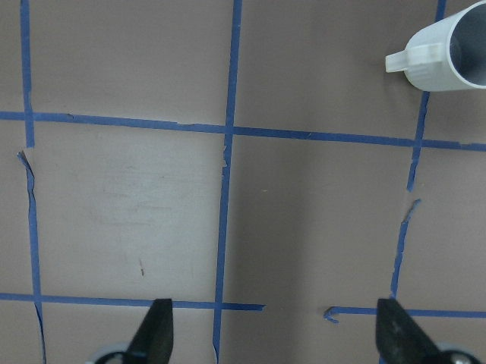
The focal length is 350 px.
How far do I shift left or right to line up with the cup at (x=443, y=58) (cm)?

Right 17.8 centimeters

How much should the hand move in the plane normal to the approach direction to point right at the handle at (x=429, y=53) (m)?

Right 0.167 meters; up 0.164 meters

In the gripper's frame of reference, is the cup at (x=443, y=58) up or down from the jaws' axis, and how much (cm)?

Up 15.7 centimeters

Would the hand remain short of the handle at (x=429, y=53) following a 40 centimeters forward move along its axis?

Nope

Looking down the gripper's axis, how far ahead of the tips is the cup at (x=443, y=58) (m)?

~0.202 meters

